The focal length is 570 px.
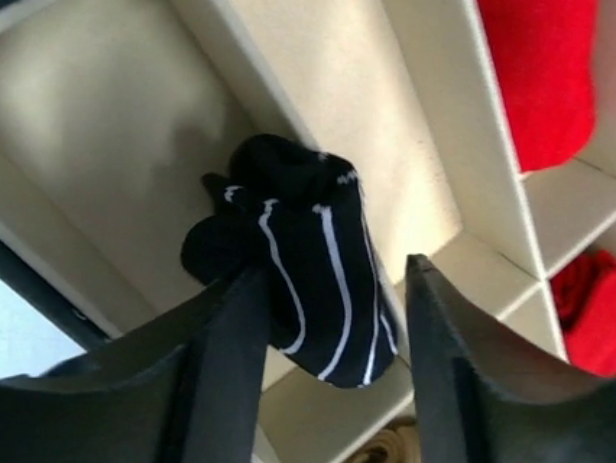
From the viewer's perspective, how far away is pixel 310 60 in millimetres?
172

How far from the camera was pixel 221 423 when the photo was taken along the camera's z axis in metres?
0.094

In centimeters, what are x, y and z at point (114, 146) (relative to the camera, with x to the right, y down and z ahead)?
(-5.3, -2.4, 16.0)

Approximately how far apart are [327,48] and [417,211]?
78mm

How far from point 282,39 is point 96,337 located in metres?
0.096

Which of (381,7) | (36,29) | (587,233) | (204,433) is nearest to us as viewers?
(204,433)

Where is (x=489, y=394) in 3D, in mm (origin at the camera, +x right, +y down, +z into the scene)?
(19, 17, 60)

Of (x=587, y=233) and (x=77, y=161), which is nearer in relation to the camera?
(x=77, y=161)

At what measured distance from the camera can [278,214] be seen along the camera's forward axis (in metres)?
0.125

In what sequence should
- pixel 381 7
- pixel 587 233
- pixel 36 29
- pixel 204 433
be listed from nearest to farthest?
pixel 204 433 → pixel 36 29 → pixel 381 7 → pixel 587 233

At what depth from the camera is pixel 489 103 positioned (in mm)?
157

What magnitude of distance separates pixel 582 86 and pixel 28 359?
0.634 feet

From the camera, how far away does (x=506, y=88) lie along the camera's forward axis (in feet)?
0.558

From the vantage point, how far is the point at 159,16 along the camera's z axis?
0.492ft

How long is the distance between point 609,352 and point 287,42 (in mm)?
203

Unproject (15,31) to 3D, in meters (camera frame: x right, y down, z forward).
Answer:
(-0.070, -0.048, 0.138)

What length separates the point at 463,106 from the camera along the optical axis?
0.172m

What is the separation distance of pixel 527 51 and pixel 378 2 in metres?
0.049

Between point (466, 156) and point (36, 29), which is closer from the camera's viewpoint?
point (36, 29)

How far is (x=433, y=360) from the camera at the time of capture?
88mm

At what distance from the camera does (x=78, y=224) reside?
16.6cm

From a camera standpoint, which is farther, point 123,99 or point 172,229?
point 172,229
